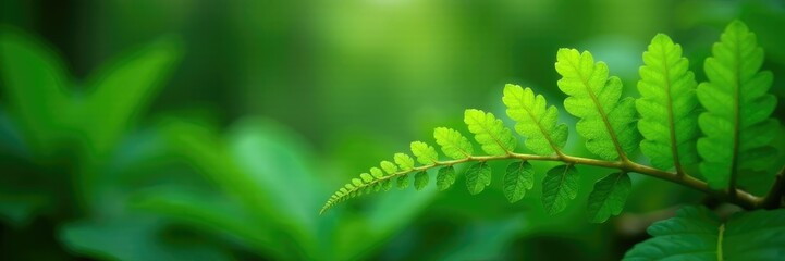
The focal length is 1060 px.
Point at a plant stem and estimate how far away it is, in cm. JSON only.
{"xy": [593, 162], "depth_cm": 27.3}
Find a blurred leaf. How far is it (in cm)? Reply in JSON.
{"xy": [125, 90], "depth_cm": 48.2}
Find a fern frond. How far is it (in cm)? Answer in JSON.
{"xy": [605, 131], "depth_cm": 27.3}
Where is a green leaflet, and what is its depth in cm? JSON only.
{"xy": [736, 108], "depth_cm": 25.6}
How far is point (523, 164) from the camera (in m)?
0.274
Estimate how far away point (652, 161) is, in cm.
27.2
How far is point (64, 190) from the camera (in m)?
0.476
